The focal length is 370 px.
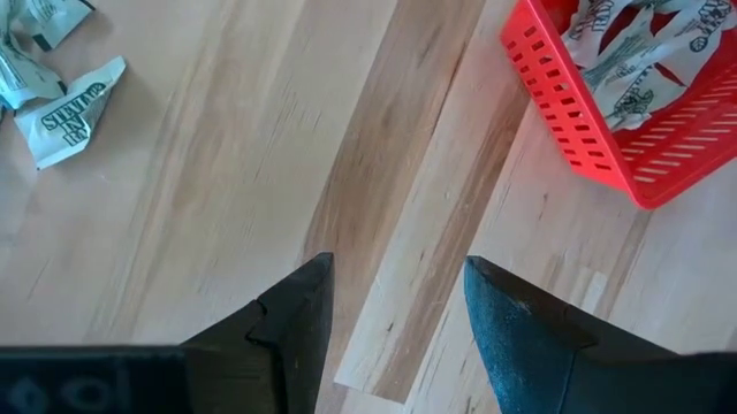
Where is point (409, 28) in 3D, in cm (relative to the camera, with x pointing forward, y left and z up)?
(19.8, -2.0, 9.7)

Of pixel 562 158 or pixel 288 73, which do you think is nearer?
pixel 288 73

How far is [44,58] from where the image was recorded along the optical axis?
18.0 cm

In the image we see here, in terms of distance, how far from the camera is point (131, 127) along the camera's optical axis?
0.614 feet

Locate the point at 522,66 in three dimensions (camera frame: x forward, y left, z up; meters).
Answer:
(0.192, -0.078, 0.075)

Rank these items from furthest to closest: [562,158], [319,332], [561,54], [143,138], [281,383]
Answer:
[562,158]
[143,138]
[561,54]
[319,332]
[281,383]

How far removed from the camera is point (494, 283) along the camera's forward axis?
3.39 inches

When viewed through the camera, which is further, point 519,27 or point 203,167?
point 203,167

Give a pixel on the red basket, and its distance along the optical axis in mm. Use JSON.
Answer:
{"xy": [599, 127], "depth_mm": 155}

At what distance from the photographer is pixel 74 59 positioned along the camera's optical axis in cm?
18.1

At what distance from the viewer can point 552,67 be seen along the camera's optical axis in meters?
0.163

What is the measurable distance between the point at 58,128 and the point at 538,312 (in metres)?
0.223

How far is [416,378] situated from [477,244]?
0.086m

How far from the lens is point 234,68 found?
190 millimetres

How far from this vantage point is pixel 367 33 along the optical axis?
19.6cm

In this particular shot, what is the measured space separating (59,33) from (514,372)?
0.236 meters

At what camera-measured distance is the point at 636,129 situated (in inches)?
8.19

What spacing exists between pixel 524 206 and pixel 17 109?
26.5cm
